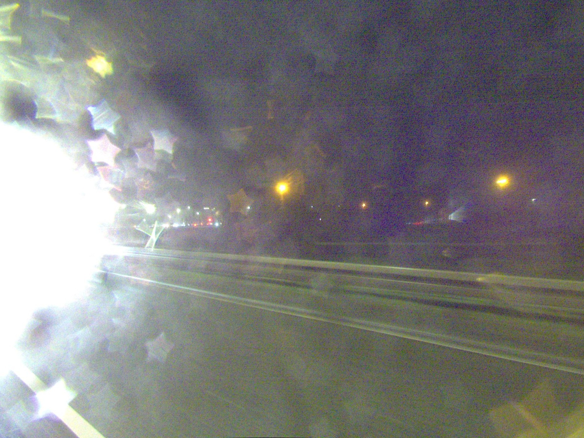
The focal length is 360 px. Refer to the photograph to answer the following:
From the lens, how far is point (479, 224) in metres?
9.09

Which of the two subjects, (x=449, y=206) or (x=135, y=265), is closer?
(x=449, y=206)

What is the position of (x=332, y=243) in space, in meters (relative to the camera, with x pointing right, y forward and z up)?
(1.05, 9.58, -0.62)

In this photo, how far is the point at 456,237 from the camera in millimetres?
8702

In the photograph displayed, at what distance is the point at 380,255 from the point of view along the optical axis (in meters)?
9.58

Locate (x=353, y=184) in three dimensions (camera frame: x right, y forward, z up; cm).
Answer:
(191, 1163, 105)

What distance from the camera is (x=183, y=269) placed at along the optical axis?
10666 mm

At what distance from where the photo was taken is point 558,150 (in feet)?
25.2

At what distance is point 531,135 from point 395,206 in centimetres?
406

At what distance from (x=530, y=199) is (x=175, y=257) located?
842 centimetres

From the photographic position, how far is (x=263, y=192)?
11580 mm

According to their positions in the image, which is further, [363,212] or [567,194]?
[363,212]

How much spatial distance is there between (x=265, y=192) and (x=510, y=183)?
659 cm

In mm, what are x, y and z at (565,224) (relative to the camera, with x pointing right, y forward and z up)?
(5404, 7559, -105)

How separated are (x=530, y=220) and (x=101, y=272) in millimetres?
11714

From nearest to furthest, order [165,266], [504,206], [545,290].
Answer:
1. [545,290]
2. [504,206]
3. [165,266]

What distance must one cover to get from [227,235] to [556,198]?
9.65 m

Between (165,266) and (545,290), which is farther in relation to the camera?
(165,266)

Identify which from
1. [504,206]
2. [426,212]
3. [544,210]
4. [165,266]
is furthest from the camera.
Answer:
[165,266]

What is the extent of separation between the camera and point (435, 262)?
8.61 meters

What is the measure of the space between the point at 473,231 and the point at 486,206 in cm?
82

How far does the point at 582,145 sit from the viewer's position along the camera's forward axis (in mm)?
7213

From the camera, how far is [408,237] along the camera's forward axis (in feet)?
31.3
